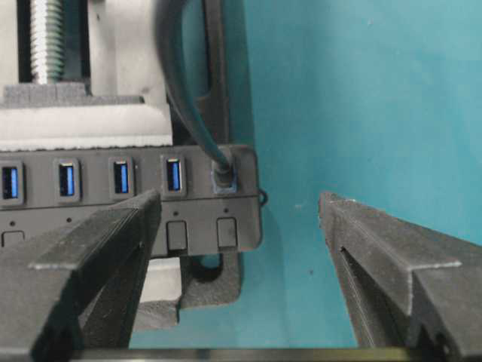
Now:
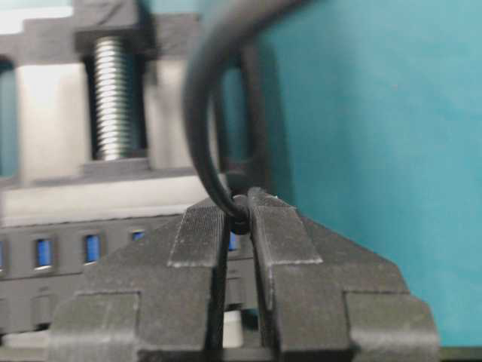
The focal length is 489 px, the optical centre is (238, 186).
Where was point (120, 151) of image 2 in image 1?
[53, 74]
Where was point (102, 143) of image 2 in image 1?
[34, 64]
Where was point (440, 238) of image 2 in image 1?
[409, 193]
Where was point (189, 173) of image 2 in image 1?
[134, 102]
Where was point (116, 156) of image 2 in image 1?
[47, 80]
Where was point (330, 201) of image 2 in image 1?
[294, 148]
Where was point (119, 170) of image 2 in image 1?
[49, 95]
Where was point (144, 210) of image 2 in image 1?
[77, 142]
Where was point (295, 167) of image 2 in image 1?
[257, 109]
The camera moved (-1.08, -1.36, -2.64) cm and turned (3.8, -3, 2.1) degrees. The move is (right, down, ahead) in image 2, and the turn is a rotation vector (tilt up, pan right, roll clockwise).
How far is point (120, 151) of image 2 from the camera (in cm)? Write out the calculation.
Same point in image 1: (53, 74)
Lens distortion: small
Without the rotation = (53, 74) rotated by (-3.8, 3, -2.1) degrees = (81, 116)
Disparity in x = 81 − 120 = -39 px
Pixels from centre = 81 − 238 = -157 px
Depth = (focal length × move right − pixels from centre × move ahead) / disparity = (489 × (-1.08) − (-157) × (-2.64)) / (-39) = (-528.12 − 414.48) / (-39) = -942.6 / (-39) = 24.2 cm
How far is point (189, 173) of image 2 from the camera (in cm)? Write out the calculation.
Same point in image 1: (134, 102)
Lens distortion: small
Without the rotation = (134, 102) rotated by (-3.8, 3, -2.1) degrees = (159, 139)
Disparity in y = 139 − 173 = -34 px
Pixels from centre = 139 − 186 = -47 px
Depth = (focal length × move down − pixels from centre × move ahead) / disparity = (489 × (-1.36) − (-47) × (-2.64)) / (-34) = (-665.04 − 124.08) / (-34) = -789.12 / (-34) = 23.2 cm
